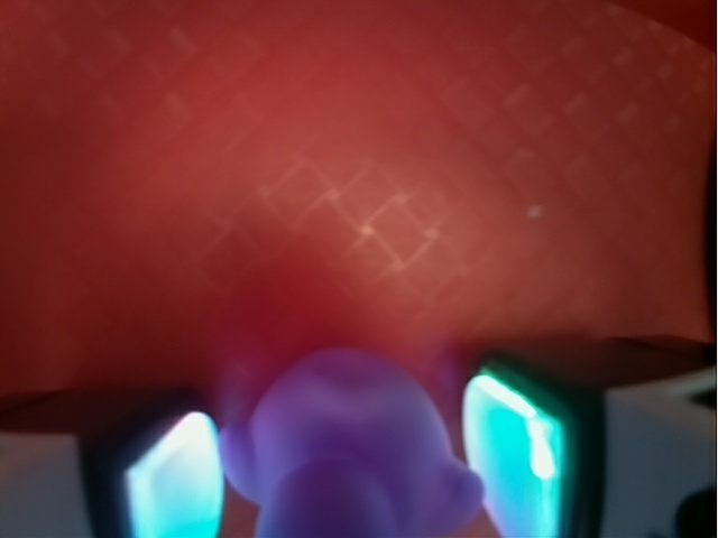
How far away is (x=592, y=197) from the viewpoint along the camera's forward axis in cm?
6.6

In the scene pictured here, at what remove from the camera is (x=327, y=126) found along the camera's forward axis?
0.061m

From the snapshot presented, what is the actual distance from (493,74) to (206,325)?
0.215 feet

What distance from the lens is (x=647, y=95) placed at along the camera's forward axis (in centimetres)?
6.6

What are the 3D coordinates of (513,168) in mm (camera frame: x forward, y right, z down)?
(64, 30, -19)

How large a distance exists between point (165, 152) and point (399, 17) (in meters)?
0.046

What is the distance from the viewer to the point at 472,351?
6.6 centimetres

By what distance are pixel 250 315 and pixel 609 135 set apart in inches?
2.88

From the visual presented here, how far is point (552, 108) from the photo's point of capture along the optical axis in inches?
2.52

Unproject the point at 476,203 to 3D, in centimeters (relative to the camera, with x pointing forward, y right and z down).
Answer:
(6.4, 2.4, -1.2)

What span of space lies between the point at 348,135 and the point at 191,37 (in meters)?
0.031

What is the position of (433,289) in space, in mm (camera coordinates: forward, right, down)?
(64, 16, 3)

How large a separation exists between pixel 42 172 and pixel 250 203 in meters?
0.035

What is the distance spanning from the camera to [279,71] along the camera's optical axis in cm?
6.0

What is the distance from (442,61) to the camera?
6.2 centimetres

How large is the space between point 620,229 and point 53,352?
10.4cm

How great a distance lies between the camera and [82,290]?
0.059 meters

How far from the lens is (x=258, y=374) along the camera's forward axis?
62 millimetres
